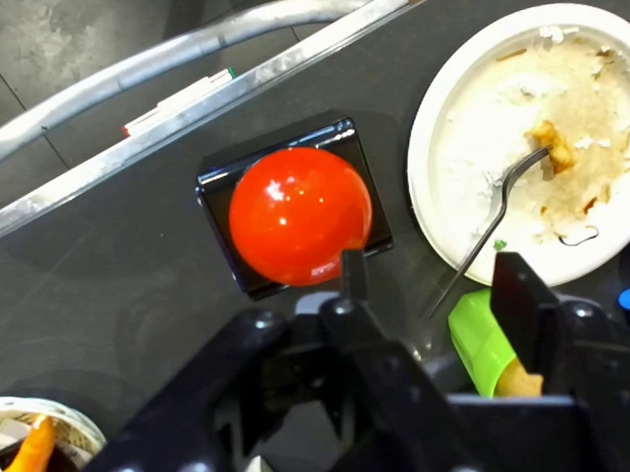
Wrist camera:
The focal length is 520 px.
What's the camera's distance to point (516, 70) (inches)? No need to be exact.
15
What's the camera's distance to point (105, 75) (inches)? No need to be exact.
18
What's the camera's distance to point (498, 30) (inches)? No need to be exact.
14
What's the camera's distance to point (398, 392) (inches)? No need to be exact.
3
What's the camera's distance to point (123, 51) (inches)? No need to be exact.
45
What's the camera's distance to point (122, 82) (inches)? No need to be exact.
18
